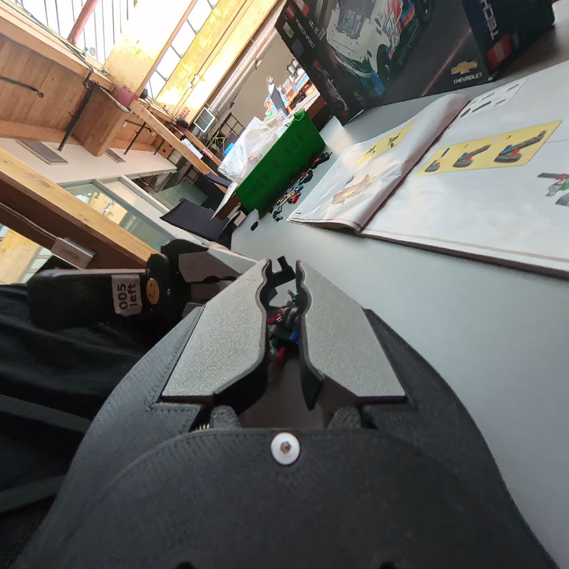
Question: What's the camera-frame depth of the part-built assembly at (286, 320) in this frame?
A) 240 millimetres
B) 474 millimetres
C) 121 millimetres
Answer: A

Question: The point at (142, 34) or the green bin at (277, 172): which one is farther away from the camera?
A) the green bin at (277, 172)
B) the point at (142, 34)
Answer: B

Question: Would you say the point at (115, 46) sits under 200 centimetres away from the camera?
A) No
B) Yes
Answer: A

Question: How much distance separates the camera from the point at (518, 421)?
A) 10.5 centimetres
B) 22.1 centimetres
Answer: A

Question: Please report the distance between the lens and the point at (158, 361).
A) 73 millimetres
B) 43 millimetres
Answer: A

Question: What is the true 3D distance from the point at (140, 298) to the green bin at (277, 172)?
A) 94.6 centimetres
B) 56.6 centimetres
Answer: B

